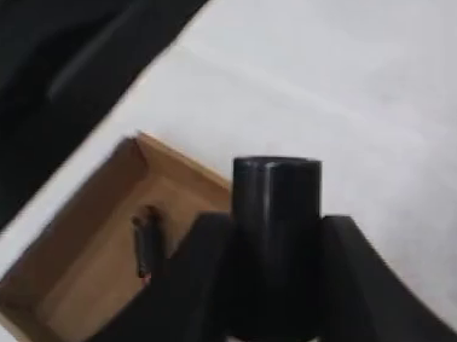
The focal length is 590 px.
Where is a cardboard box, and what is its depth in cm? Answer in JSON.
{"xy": [71, 280], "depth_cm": 43.4}
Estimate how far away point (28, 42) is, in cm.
104.8
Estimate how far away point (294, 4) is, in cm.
55.4
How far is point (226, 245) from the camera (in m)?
0.102
